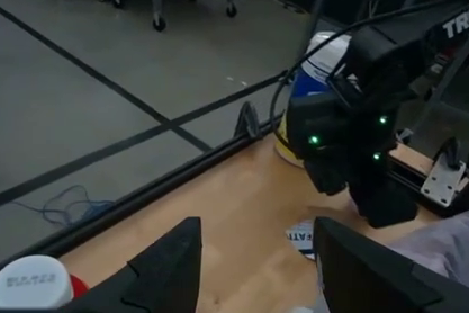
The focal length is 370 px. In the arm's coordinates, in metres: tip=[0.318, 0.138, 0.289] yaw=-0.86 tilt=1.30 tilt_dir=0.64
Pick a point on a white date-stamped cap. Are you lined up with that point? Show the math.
White date-stamped cap: pixel (32, 283)
Where the gripper would land if lowered vertically: below the image
Offset right in the image ~ -0.094 m
Offset up in the image ~ 0.046 m
Image right, in the arm's axes = (cos(yaw), sin(yaw)) = (cos(-0.86), sin(-0.86)) = (0.652, -0.758)
Image up, in the arm's axes = (-sin(yaw), cos(yaw)) = (0.758, 0.652)
Move = offset right * image right + offset up * image up = -0.094 * (0.652, -0.758) + 0.046 * (0.758, 0.652) = (-0.026, 0.101) m
Goal = tip + move = (0.318, 0.138) + (-0.026, 0.101) = (0.292, 0.239) m
Distance to move = sqrt((-0.026)**2 + 0.101**2) = 0.104 m
Lined up (within 0.02 m)? 0.104 >= 0.02, so no
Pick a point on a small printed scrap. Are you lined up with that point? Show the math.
Small printed scrap: pixel (299, 234)
Where the gripper would land if lowered vertically: below the image
Offset right in the image ~ 0.159 m
Offset up in the image ~ 0.286 m
Image right, in the arm's axes = (cos(yaw), sin(yaw)) = (cos(-0.86), sin(-0.86)) = (0.652, -0.758)
Image up, in the arm's axes = (-sin(yaw), cos(yaw)) = (0.758, 0.652)
Move = offset right * image right + offset up * image up = 0.159 * (0.652, -0.758) + 0.286 * (0.758, 0.652) = (0.320, 0.066) m
Goal = tip + move = (0.318, 0.138) + (0.320, 0.066) = (0.638, 0.204) m
Distance to move = sqrt(0.320**2 + 0.066**2) = 0.327 m
Lined up (within 0.02 m)? 0.327 >= 0.02, so no
